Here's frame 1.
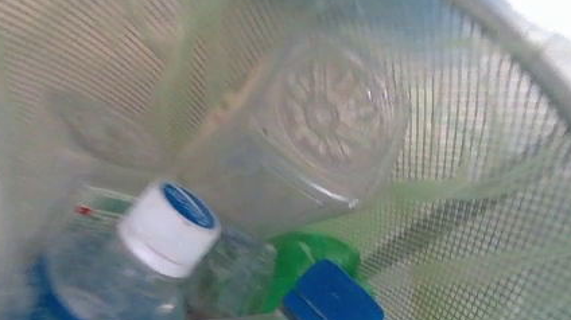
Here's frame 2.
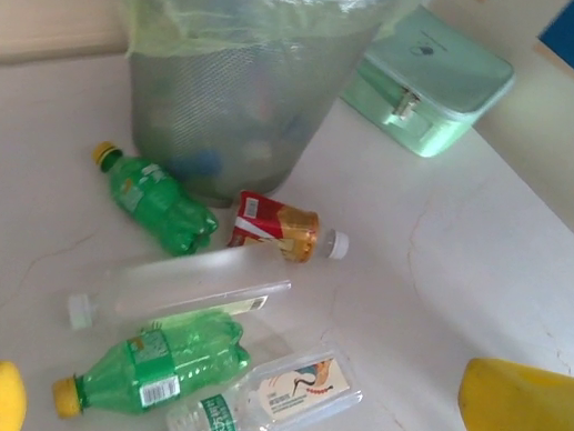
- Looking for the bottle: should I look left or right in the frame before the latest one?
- left
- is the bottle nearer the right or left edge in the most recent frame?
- left
